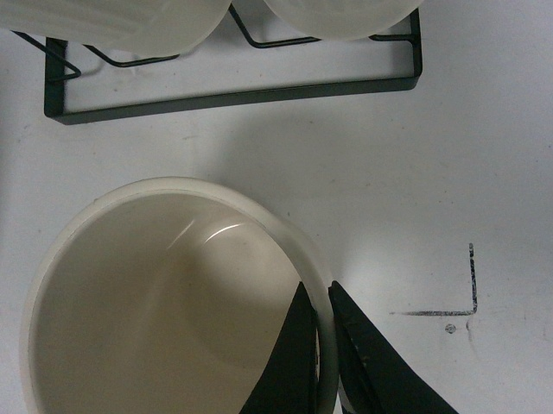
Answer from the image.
Along the camera's viewing axis, pixel <516, 372> is 16.6 cm out.
Pixel <17, 180> sits 22.7 cm from the camera.
In this image, the depth of pixel <526, 116> is roughly 17.7 cm.
